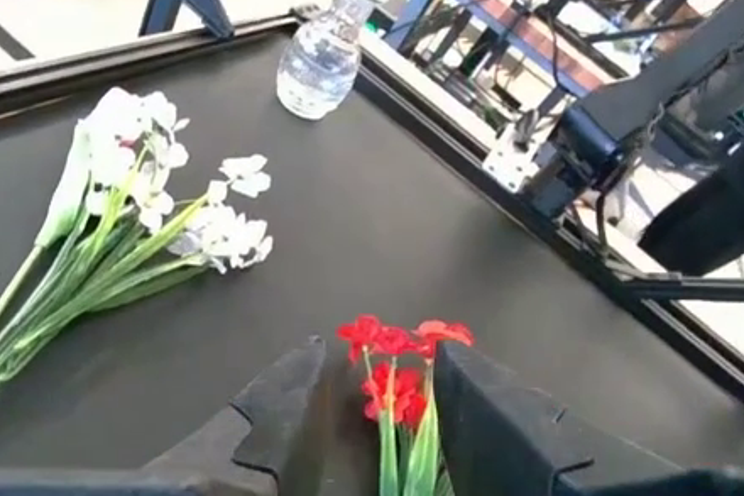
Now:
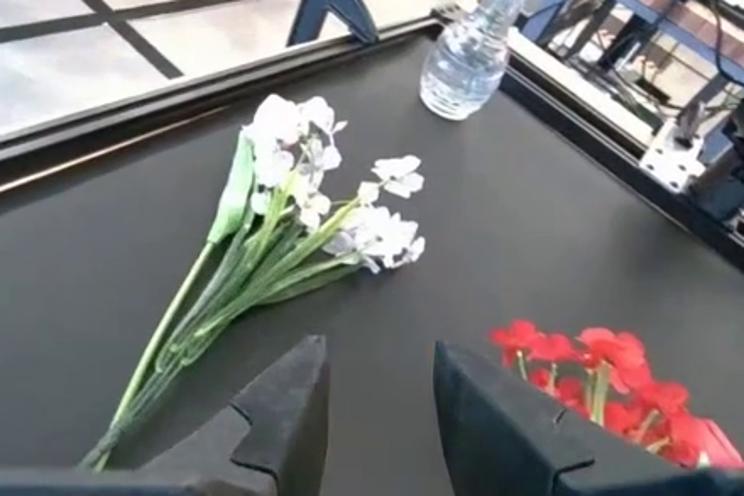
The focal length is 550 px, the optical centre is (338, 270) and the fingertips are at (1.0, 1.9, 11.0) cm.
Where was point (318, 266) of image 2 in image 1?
[160, 268]
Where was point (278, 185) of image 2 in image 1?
[115, 184]
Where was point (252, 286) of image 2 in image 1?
[84, 292]
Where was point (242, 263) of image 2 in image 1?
[73, 267]
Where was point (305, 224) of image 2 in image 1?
[145, 225]
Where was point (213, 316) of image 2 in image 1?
[37, 325]
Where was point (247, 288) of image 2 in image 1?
[79, 294]
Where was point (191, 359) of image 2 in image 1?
[11, 374]
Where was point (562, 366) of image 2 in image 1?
[401, 358]
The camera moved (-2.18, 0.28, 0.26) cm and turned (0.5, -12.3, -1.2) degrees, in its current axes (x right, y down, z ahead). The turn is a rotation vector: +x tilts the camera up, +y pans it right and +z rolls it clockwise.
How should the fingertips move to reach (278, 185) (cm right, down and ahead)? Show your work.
Same point in image 1: (115, 184)
Lens distortion: small
Without the rotation = (115, 184) rotated by (-0.5, 12.3, 1.2) degrees = (245, 191)
Disparity in x = 245 - 278 = -33 px
Pixels from centre = 245 - 338 = -93 px
Depth = (focal length * move right - pixels from centre * move ahead) / disparity = (550 * (-2.18) - (-93) * 0.26) / (-33) = (-1199 - (-24.18)) / (-33) = -1174.82 / (-33) = 35.6 cm
Right of the camera = (x - centre x) * depth / focal length = (278 - 338) * 35.6 / 550 = -3.9 cm
Down from the camera = (y - centre y) * depth / focal length = (185 - 270) * 35.6 / 550 = -5.5 cm
Offset = (right, down, depth) - fingertips = (-3.9, -5.5, 35.6) - (1.0, 1.9, 11.0) = (-4.9, -7.4, 24.6) cm
Would closing now pinch that exact spot? no
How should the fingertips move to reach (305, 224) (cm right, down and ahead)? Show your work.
Same point in image 1: (145, 225)
Lens distortion: small
Without the rotation = (145, 225) rotated by (-0.5, 12.3, 1.2) degrees = (271, 229)
Disparity in x = 271 - 305 = -34 px
Pixels from centre = 271 - 338 = -67 px
Depth = (focal length * move right - pixels from centre * move ahead) / disparity = (550 * (-2.18) - (-67) * 0.26) / (-34) = (-1199 - (-17.42)) / (-34) = -1181.58 / (-34) = 34.8 cm
Right of the camera = (x - centre x) * depth / focal length = (305 - 338) * 34.8 / 550 = -2.1 cm
Down from the camera = (y - centre y) * depth / focal length = (224 - 270) * 34.8 / 550 = -2.9 cm
Offset = (right, down, depth) - fingertips = (-2.1, -2.9, 34.8) - (1.0, 1.9, 11.0) = (-3.1, -4.8, 23.8) cm
Would closing now pinch that exact spot? no
